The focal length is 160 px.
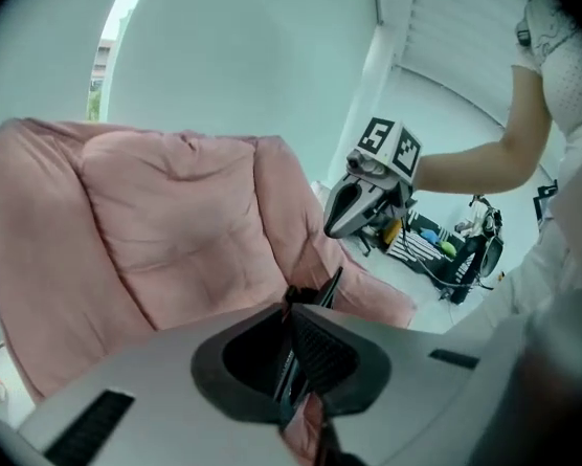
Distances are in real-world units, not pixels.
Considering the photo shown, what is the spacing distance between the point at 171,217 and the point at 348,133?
1.84 meters

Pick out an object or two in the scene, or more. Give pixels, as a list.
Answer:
- black strap (328, 285)

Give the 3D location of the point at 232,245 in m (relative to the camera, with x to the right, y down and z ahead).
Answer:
(-0.138, 0.031, 0.361)

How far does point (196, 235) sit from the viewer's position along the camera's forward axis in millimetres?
271

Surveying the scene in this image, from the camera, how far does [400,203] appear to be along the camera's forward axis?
20.3cm

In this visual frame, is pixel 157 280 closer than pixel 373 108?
Yes

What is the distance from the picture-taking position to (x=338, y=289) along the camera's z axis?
430 millimetres

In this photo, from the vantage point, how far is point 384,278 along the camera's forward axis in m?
1.69

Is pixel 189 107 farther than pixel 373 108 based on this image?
No

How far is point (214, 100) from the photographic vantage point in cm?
33.7

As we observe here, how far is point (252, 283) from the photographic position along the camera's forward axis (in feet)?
1.28

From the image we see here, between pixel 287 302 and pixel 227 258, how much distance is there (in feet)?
0.74

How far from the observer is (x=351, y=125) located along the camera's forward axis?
143.8 centimetres

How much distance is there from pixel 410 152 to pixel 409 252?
2458mm

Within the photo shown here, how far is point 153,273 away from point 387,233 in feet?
8.19

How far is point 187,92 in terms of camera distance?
0.876 ft

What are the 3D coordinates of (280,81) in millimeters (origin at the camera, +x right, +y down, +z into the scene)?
(-37, -600, 474)

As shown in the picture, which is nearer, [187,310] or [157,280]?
[157,280]
